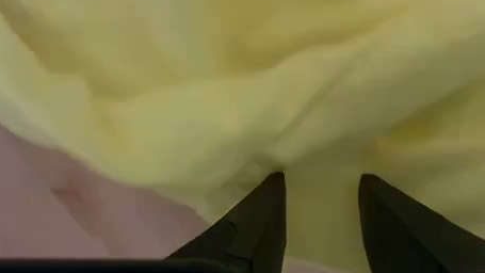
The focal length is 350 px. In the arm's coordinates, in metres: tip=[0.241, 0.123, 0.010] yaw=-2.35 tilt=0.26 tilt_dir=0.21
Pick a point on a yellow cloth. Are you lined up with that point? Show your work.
Yellow cloth: at (207, 58)
Where the gripper would land: (328, 172)
Gap right in the image ≈ -0.045 m
Gap up in the image ≈ 0.038 m
Image right, in the arm's axes = (cos(yaw), sin(yaw)) = (cos(-2.35), sin(-2.35)) = (-0.703, -0.711)
Image up, in the arm's axes = (-sin(yaw), cos(yaw)) = (0.711, -0.703)
Move = gap right × image right + gap up × image up = -0.045 × (-0.703, -0.711) + 0.038 × (0.711, -0.703) = (0.059, 0.005) m
New position = tip + move = (0.241, 0.123) + (0.059, 0.005) = (0.300, 0.128) m
Distance to move = √(0.059² + 0.005²) = 0.059 m
Lined up (within 0.02 m)? 0.059 ≥ 0.02, so no
